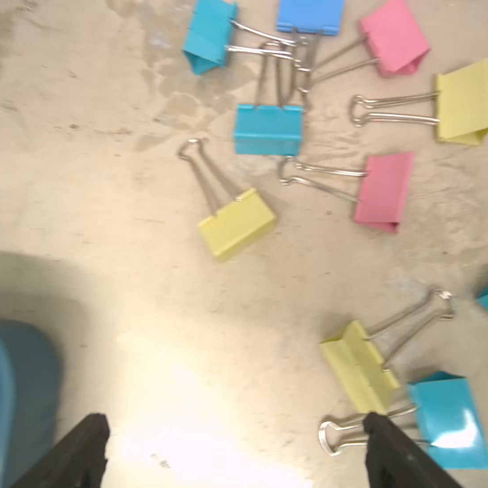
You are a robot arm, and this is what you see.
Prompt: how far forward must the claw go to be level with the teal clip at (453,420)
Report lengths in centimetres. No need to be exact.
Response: 7 centimetres.

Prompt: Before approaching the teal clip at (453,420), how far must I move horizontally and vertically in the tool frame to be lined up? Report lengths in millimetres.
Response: 138 millimetres to the right and 80 millimetres down.

